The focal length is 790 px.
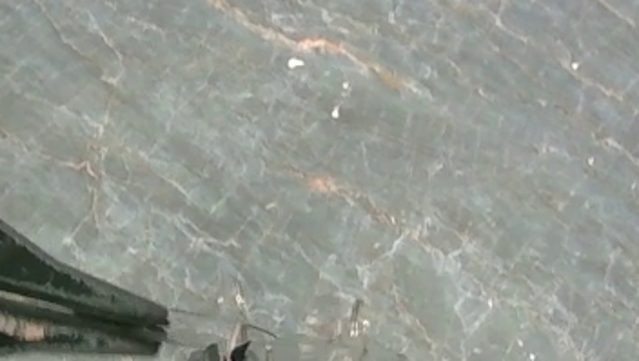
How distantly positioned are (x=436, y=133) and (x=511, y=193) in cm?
6.4

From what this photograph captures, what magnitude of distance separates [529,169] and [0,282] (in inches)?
17.99

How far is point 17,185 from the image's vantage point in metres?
0.47

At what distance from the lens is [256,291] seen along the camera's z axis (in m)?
0.47

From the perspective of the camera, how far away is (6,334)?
141 millimetres

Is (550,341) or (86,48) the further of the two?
(86,48)

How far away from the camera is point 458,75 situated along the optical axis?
1.898 feet

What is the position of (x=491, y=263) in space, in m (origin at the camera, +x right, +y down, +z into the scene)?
(0.107, 0.054, 0.509)

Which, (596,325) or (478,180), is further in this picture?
(478,180)

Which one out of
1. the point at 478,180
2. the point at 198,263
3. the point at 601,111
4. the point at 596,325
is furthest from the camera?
the point at 601,111

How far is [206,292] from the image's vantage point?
46.3cm

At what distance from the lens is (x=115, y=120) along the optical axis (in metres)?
0.51

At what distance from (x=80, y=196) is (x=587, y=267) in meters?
0.33

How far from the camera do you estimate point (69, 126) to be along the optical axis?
0.50 metres

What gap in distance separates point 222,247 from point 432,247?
134mm

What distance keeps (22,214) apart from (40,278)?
341mm

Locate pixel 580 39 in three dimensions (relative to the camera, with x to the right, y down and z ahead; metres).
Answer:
(0.188, -0.101, 0.616)

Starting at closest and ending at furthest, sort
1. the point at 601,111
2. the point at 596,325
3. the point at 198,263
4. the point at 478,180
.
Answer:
the point at 198,263, the point at 596,325, the point at 478,180, the point at 601,111

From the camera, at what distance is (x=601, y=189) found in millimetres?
553

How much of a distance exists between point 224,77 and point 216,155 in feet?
0.20

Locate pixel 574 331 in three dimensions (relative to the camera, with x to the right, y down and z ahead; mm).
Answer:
(156, 94, 497)

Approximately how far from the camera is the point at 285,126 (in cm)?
53.1

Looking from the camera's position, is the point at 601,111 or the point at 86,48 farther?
the point at 601,111
